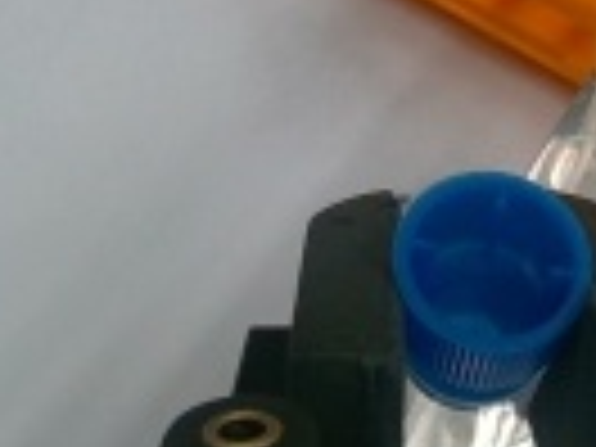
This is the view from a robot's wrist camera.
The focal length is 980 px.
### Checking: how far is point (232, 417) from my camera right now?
2.9 inches

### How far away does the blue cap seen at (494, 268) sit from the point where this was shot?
3.7 inches

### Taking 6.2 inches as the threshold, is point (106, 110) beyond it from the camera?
yes

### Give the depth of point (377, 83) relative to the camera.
11.6 inches

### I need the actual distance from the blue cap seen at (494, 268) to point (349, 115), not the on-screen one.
7.7 inches

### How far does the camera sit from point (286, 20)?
12.1 inches

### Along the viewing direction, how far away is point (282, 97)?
11.4 inches

